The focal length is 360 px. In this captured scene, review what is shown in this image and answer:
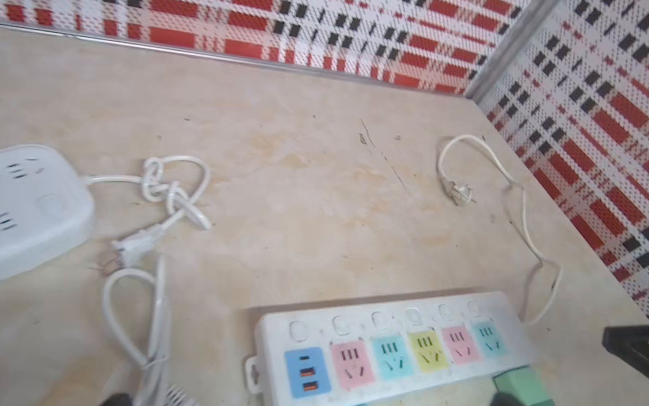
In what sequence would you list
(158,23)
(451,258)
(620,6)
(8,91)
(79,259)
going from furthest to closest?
(620,6) > (158,23) > (451,258) > (8,91) > (79,259)

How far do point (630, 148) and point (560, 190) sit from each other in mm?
129

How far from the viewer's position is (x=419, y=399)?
343 mm

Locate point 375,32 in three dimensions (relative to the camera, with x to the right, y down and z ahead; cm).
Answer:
(9.5, -30.3, 70.3)

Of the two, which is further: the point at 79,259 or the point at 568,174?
the point at 568,174

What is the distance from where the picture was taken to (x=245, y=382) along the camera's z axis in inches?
11.47

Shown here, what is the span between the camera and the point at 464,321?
0.385 meters

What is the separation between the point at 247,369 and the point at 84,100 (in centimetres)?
33.6

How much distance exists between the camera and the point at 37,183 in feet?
0.943

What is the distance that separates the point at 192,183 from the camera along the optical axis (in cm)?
38.9

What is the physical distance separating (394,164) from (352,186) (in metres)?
0.106

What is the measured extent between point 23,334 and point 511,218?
2.080 ft

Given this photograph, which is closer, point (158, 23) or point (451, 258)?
point (451, 258)

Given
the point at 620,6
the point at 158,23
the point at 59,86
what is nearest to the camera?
the point at 59,86

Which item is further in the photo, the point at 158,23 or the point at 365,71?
the point at 365,71

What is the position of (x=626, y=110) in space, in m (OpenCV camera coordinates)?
(0.528, -0.151, 0.666)

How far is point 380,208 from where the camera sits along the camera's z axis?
19.26 inches

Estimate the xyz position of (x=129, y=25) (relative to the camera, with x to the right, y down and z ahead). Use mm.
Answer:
(-292, -247, 529)

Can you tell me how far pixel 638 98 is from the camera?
0.653m

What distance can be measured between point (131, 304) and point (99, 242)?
0.210 feet

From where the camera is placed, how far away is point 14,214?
0.266 metres

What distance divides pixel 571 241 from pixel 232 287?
58.7 centimetres

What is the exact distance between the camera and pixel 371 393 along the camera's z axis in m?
0.295
